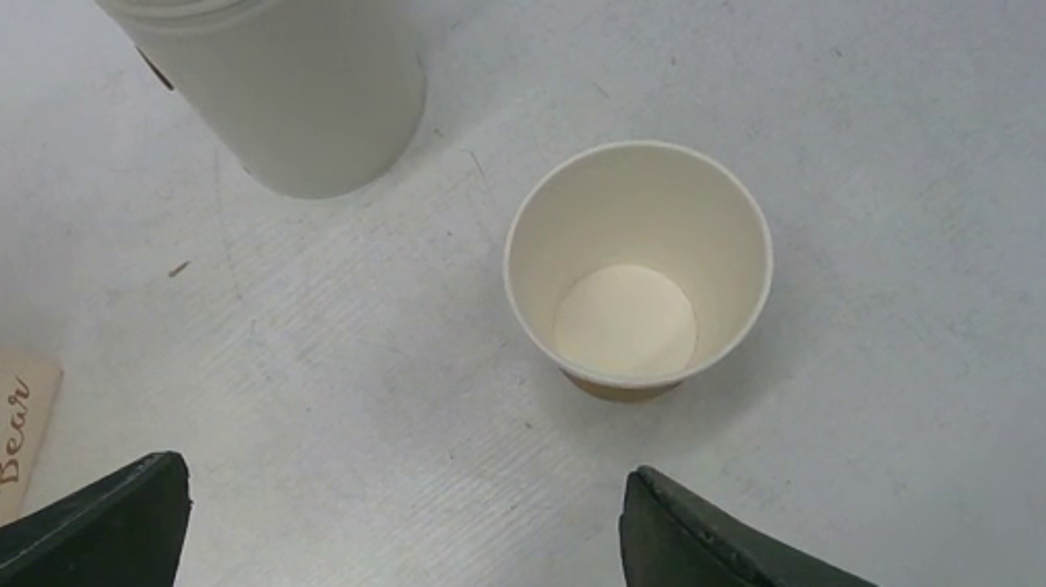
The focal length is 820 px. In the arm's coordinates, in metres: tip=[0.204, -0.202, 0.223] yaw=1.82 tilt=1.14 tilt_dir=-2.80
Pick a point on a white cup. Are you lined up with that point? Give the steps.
White cup: pixel (641, 246)
Where the gripper would land, going straight down: (509, 545)
Offset right in the image ≈ 0.060 m
Offset up in the image ≈ 0.125 m
Image right, in the arm's axes = (cos(yaw), sin(yaw)) = (cos(1.82), sin(1.82)) = (-0.247, 0.969)
Image up, in the arm's axes = (-sin(yaw), cos(yaw)) = (-0.969, -0.247)
Move = offset right × image right + offset up × image up = 0.060 × (-0.247, 0.969) + 0.125 × (-0.969, -0.247) = (-0.136, 0.027) m
New position = tip + move = (0.204, -0.202) + (-0.136, 0.027) = (0.068, -0.175) m
Length of the move = √((-0.136)² + 0.027²) = 0.139 m
Lined up (within 0.02 m)? 0.139 ≥ 0.02, so no
